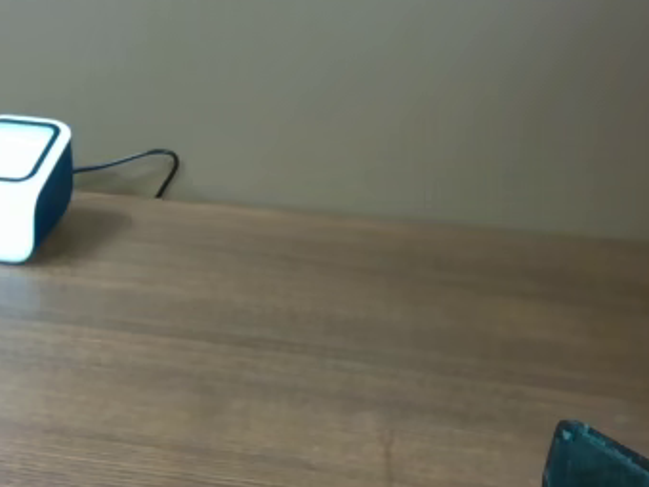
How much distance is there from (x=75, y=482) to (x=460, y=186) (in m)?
0.466

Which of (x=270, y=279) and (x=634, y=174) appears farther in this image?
(x=634, y=174)

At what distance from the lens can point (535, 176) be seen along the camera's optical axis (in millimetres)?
646

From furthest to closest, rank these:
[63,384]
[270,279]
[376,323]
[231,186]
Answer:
[231,186] → [270,279] → [376,323] → [63,384]

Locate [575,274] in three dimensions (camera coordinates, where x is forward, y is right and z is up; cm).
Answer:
(59.4, 22.5, -2.7)

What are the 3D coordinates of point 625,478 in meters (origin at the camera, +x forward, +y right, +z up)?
(0.082, 0.037, -0.029)

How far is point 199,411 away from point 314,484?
8.1 centimetres

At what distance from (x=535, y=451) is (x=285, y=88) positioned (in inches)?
14.90

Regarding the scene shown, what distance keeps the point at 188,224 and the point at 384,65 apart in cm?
23.8

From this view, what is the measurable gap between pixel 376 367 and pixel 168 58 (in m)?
0.348

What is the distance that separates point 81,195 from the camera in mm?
609

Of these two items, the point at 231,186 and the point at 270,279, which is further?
the point at 231,186

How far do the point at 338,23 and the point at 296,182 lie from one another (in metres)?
0.161

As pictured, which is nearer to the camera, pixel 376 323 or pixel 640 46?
pixel 376 323

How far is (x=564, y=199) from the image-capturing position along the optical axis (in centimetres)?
65.9

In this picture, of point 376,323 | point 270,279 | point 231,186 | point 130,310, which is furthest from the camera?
point 231,186

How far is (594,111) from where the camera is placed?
61.8 centimetres

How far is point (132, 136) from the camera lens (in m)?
0.605

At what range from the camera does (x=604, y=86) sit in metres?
0.608

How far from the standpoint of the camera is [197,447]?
341mm

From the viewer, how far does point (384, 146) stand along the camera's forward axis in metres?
0.624

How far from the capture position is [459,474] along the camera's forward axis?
1.165 ft

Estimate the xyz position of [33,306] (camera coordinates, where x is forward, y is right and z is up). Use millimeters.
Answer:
(433, -214, -47)
